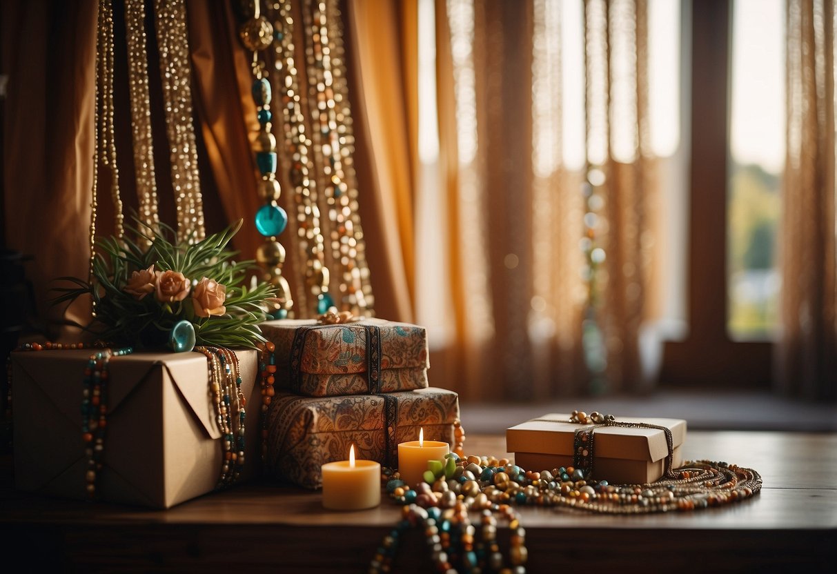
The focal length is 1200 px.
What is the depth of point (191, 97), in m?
1.307
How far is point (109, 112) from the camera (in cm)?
124.2
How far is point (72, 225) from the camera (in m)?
1.196
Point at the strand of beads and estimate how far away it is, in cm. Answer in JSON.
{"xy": [96, 411], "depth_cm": 101.7}
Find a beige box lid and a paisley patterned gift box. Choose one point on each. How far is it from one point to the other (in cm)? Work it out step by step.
Beige box lid: at (606, 437), depth ≈ 107.9 cm
Paisley patterned gift box: at (352, 426), depth ≈ 109.9 cm
Difference in the image plane ≈ 23.0 cm
Depth difference = 109.9 - 107.9 = 2.0 cm
Straight-line distance = √(difference in the image plane² + depth difference²) = √(23.0² + 2.0²) = 23.1 cm
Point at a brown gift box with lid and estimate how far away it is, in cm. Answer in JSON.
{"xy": [136, 431], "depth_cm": 101.3}
